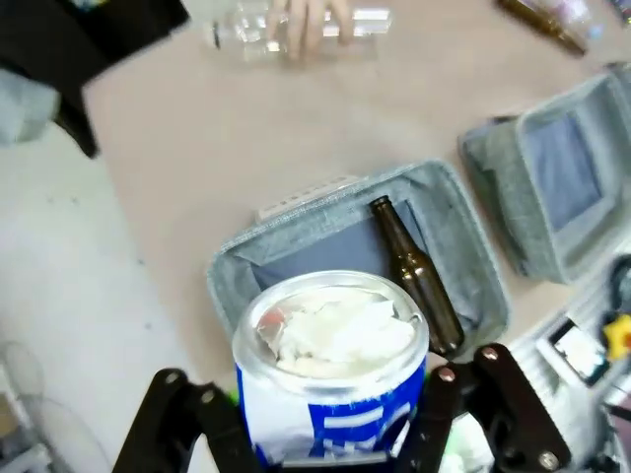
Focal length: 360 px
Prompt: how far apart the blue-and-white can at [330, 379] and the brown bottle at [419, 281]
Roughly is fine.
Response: 32 cm

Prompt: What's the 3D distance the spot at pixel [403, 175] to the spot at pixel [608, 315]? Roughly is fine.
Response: 64 cm

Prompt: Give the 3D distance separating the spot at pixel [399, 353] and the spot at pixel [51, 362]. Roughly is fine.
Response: 163 cm

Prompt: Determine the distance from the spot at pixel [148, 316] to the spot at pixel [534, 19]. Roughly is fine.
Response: 143 cm

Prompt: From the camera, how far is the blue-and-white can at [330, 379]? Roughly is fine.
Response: 9 cm

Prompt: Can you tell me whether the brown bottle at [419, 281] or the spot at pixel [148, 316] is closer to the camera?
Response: the brown bottle at [419, 281]

